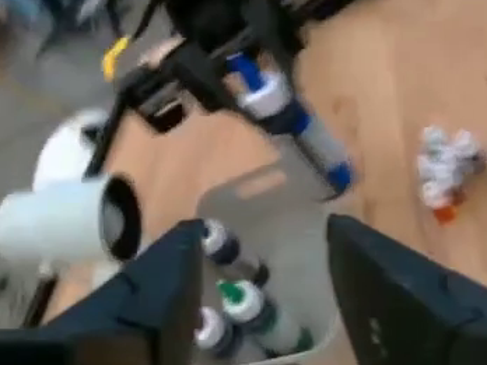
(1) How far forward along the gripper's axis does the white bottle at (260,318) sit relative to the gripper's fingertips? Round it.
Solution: 19 cm.
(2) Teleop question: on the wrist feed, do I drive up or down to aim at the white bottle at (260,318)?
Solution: The answer is down.
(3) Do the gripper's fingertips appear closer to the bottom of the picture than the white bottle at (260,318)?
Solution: No.
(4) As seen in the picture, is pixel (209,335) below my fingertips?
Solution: Yes.
